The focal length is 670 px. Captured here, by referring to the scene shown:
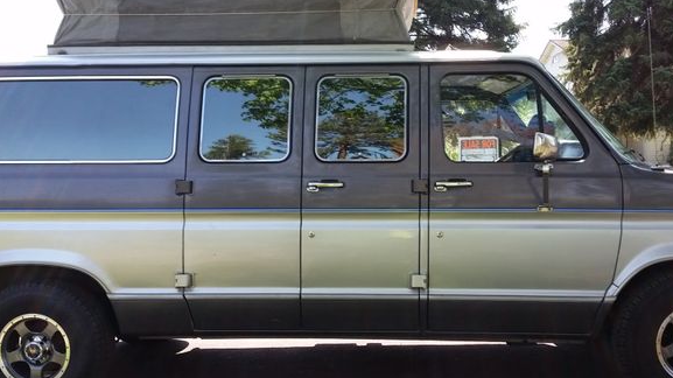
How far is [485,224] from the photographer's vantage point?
13.1 feet

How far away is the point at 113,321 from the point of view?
4.34 metres

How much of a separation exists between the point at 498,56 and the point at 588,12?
18.2m

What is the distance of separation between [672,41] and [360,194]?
18.0 metres

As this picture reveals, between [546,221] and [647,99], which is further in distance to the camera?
[647,99]

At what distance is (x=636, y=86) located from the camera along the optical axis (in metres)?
19.3

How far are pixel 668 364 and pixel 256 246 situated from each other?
8.51ft

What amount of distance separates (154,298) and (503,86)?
8.27ft

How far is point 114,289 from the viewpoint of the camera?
4163mm

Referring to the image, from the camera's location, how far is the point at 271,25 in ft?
15.0

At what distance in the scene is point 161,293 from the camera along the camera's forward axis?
4.16 meters

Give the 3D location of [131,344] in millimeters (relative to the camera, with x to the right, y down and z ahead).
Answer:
(-1753, 1330, 5820)

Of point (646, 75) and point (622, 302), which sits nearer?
point (622, 302)

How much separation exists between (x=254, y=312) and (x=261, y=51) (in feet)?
5.59

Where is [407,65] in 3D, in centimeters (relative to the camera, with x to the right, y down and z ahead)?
(45, -77, 420)

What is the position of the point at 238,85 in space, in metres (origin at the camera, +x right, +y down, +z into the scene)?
(-0.62, -0.66, 4.27)

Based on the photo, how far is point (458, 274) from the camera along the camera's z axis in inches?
159

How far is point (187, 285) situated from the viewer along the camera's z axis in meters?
4.13

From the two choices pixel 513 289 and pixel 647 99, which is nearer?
pixel 513 289

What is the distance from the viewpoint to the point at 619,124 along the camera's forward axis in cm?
1931

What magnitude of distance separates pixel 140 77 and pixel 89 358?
177 cm
